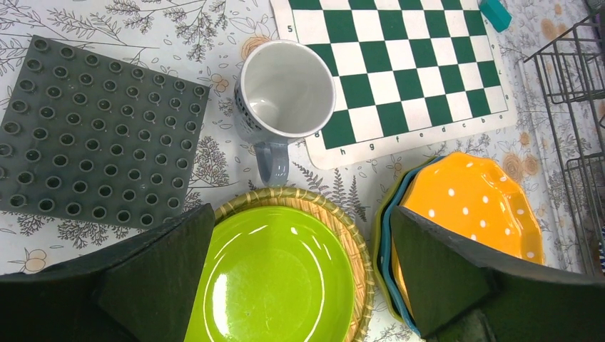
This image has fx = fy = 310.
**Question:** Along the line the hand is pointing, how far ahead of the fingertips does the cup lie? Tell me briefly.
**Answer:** Approximately 15cm.

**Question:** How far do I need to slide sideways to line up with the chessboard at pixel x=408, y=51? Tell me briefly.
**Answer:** That's 13cm right.

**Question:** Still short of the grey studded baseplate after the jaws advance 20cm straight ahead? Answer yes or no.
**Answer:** no

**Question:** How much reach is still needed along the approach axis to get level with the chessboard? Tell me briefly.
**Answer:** About 27cm.

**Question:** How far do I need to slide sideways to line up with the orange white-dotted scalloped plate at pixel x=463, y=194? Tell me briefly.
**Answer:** 17cm right, more or less.

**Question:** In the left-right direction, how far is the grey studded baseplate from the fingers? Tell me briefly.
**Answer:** That's 15cm left.

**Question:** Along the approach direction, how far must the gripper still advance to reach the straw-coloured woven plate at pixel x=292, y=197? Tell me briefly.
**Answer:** That'd be 7cm.

